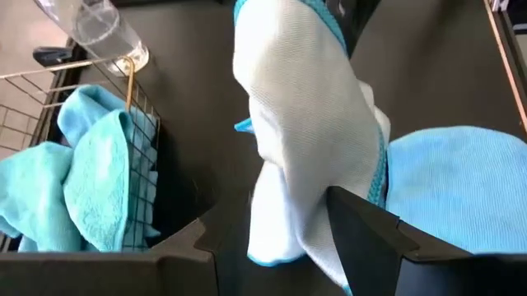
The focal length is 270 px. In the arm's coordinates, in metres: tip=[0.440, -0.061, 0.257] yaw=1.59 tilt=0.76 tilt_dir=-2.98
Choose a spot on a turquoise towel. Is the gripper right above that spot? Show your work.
Turquoise towel: pixel (34, 171)
Going straight down, the gripper lands at: (290, 197)
Gap right in the picture: about -0.298 m
Gap up in the picture: about 0.072 m
Picture right, in the arm's axes = (cos(yaw), sin(yaw)) = (cos(1.59), sin(1.59)) = (-0.019, 1.000)
Picture up, in the arm's axes = (-sin(yaw), cos(yaw)) = (-1.000, -0.019)
Move = gap right * picture right + gap up * picture up = -0.298 * (-0.019, 1.000) + 0.072 * (-1.000, -0.019) = (-0.066, -0.299) m
Target = tip + move = (0.440, -0.061) + (-0.066, -0.299) = (0.374, -0.360) m
Length of the move = sqrt((-0.066)^2 + (-0.299)^2) = 0.306 m
Lined up (within 0.02 m)? 0.306 >= 0.02, so no
